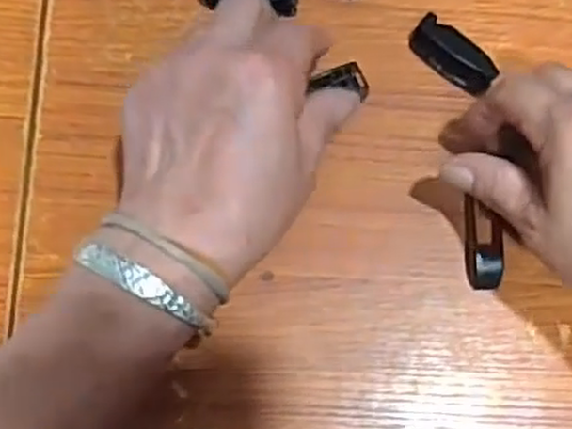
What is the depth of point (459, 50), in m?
0.381
